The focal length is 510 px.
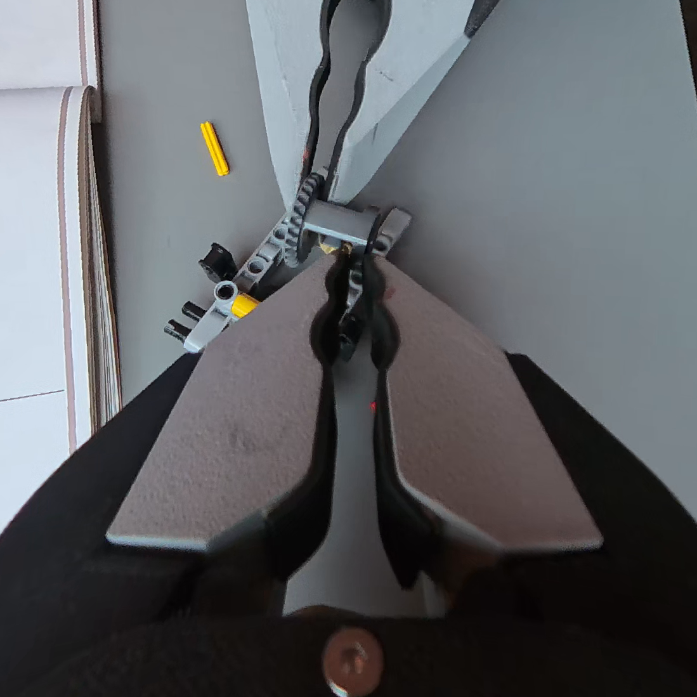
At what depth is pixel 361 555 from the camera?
0.171 meters

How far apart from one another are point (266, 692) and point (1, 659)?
0.029 m

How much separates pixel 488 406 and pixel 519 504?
19mm

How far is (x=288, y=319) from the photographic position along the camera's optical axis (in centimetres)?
10.5

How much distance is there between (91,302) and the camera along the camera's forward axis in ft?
0.575

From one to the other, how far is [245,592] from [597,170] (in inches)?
8.39

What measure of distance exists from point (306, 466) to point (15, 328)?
13.9cm

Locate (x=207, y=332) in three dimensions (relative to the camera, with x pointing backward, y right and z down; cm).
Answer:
(-16.8, -4.6, -0.6)

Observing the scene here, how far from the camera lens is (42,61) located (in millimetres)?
198

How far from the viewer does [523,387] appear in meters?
0.088

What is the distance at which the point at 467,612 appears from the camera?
5.9 cm

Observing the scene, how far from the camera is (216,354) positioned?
0.096 m

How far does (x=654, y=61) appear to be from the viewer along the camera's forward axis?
22.1cm

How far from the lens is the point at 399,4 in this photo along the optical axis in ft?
0.412

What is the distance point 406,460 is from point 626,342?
15.2 cm

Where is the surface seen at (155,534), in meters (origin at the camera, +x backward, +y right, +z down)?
(-0.068, -0.024, 0.023)

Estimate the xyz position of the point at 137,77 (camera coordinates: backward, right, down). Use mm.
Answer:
(-204, -87, -113)
